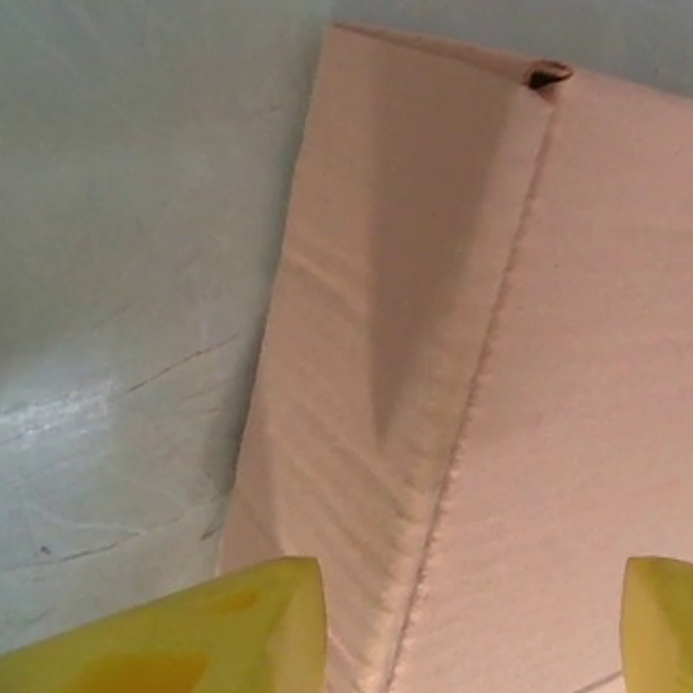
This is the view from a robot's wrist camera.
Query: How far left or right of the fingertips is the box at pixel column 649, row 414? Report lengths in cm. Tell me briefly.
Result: Close to 2.7 centimetres to the right.
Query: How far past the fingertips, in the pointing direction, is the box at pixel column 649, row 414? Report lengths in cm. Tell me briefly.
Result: The box at pixel column 649, row 414: 3.6 centimetres.
